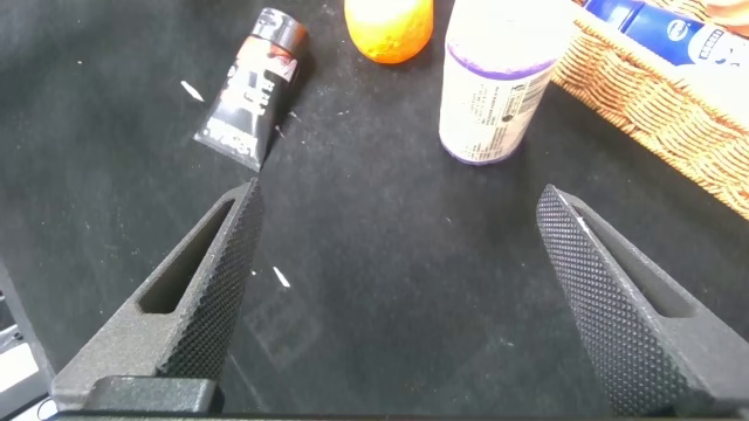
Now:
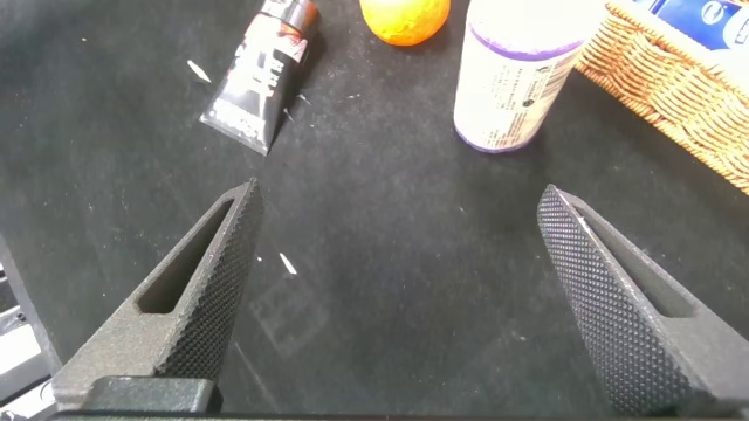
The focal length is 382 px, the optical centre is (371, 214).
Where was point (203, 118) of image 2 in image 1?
[197, 137]
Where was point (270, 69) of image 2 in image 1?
[262, 89]
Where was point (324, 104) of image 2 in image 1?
[314, 121]
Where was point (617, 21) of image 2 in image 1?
[589, 39]
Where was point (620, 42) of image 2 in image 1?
[594, 58]
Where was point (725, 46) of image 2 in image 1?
[690, 61]
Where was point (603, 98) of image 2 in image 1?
[581, 111]
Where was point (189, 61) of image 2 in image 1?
[182, 82]
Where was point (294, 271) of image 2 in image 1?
[287, 284]
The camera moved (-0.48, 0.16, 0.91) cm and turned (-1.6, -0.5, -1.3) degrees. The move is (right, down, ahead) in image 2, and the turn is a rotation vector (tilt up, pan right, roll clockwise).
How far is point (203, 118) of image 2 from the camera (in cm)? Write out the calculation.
In image 1: (197, 137)
Lens distortion: small
Without the rotation = (197, 137) rotated by (1.6, 0.5, 1.3) degrees = (202, 122)
Parallax in y = 122 - 118 = 4 px, too small to triangulate
Depth by eye ≈ 33.8 cm
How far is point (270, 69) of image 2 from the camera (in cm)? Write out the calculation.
In image 1: (262, 89)
Lens distortion: small
Without the rotation = (262, 89) rotated by (1.6, 0.5, 1.3) degrees = (268, 75)
Parallax in y = 75 - 69 = 6 px, too small to triangulate
Depth by eye ≈ 30.5 cm
